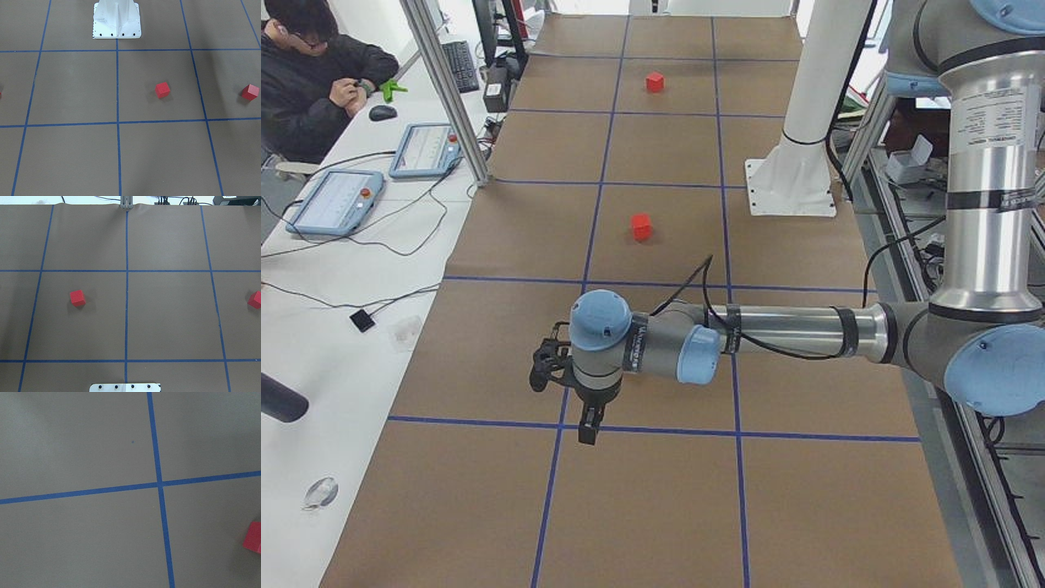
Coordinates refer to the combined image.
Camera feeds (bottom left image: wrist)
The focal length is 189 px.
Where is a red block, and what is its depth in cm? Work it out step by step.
Position in the image: (253, 537)
Edges: (251, 521), (251, 551)
Apparent size = 551 - 521 = 30 px
True size ≈ 5.5 cm
Depth = focal length · true size / apparent size = 189 · 5.5 / 30 = 34.6 cm
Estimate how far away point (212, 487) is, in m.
0.36
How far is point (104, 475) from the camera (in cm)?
37.9
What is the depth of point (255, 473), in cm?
36.2
